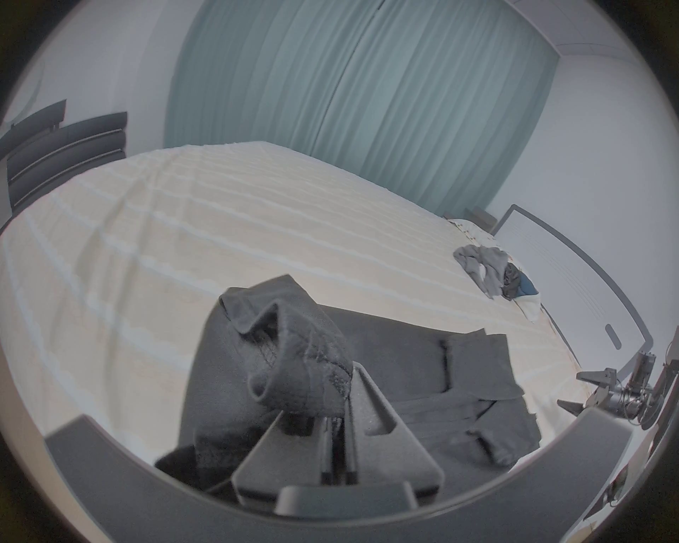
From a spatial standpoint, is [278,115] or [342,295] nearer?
[342,295]

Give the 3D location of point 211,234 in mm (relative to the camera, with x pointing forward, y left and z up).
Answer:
(213, 171, 50)

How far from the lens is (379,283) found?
0.915 feet

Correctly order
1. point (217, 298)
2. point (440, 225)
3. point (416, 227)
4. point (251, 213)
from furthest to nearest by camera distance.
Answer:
point (440, 225) → point (416, 227) → point (251, 213) → point (217, 298)

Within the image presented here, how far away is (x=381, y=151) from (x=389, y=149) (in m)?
0.070

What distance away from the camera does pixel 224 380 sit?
0.093 m

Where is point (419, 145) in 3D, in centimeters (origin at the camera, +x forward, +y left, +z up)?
(119.6, -63.6, 99.9)

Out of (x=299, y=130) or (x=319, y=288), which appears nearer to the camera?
(x=319, y=288)

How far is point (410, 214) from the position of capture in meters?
0.797

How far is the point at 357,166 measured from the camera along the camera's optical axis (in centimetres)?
133.8

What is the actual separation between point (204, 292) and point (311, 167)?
0.804 m

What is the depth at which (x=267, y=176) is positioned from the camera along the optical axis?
45.3 centimetres

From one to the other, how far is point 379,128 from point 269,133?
85.8cm

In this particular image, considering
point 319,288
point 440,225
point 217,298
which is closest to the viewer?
point 217,298

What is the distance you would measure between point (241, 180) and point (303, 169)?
1.261 feet

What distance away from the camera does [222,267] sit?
186 mm

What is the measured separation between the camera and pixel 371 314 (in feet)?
0.734

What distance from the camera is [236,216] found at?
0.264 meters

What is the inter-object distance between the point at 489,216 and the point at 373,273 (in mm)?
1788

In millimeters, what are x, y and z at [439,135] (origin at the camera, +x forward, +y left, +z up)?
(1122, -796, 1081)

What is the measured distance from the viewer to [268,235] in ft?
0.854

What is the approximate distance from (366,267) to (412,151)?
143.2 centimetres

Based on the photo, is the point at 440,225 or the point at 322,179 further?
the point at 440,225
